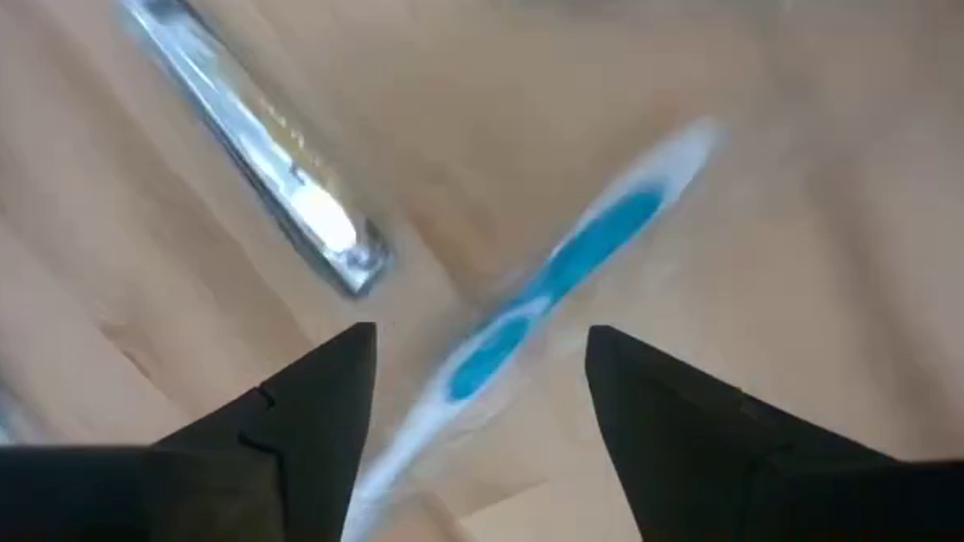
To line the gripper up with the white-and-blue toothbrush at pixel x=552, y=290, it needs to move 0.7 inches to the right.
With respect to the gripper tips, the lateral displacement of the silvery clipper at pixel x=254, y=128 is 2.1 inches to the left.
In the wrist camera image, pointing straight at the silvery clipper at pixel x=254, y=128 requires the gripper to move up.
